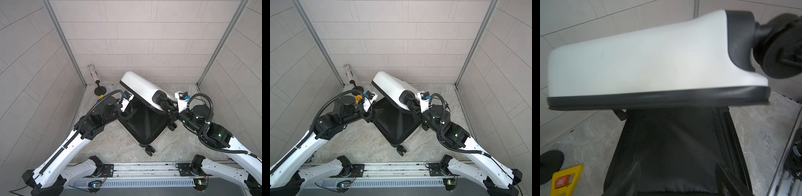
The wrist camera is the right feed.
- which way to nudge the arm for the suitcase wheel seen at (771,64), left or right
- right
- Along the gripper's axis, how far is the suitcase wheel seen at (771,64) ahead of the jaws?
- 0.081 meters
